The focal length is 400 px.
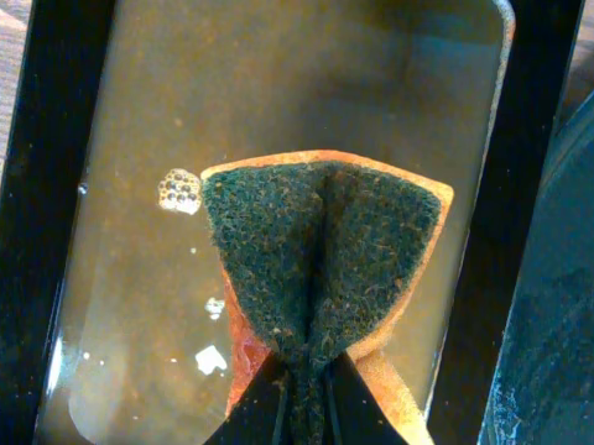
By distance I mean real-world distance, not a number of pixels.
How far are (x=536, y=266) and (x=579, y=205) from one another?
33 millimetres

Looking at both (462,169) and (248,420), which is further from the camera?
(462,169)

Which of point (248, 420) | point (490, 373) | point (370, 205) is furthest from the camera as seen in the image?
point (490, 373)

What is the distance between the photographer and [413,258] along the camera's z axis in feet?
0.267

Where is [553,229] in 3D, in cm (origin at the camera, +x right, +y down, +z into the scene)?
(11.5, 0.3, 17.6)

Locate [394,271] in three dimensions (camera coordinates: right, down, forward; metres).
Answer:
(0.020, 0.010, 0.082)

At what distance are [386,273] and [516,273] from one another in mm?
109

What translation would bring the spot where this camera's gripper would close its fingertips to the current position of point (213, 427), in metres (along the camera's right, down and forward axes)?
(-0.040, 0.061, 0.091)

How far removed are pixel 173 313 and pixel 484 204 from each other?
148 millimetres

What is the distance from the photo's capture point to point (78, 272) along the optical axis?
0.608 ft

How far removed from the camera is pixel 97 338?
7.35 inches

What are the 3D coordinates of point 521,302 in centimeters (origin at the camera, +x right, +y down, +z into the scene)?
(10.2, 3.6, 17.8)

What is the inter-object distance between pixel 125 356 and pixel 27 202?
80mm

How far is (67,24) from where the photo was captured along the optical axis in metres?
0.164

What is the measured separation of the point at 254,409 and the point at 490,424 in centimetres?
16.1

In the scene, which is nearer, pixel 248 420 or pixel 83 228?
pixel 248 420

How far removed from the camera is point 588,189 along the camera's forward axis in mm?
174

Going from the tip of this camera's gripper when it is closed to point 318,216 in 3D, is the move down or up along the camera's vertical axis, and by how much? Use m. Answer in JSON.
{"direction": "up", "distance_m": 0.035}

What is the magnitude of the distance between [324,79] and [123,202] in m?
0.106

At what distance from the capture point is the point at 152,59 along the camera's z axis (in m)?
0.180

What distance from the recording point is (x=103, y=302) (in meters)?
0.186

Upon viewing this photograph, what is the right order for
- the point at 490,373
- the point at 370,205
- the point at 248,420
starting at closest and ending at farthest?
1. the point at 248,420
2. the point at 370,205
3. the point at 490,373

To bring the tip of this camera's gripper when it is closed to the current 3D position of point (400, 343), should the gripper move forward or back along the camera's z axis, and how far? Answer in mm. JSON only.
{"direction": "forward", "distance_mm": 87}

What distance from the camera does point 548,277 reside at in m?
0.177

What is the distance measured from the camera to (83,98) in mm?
177

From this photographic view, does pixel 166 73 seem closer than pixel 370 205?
No

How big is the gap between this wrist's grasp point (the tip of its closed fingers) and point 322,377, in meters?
0.015
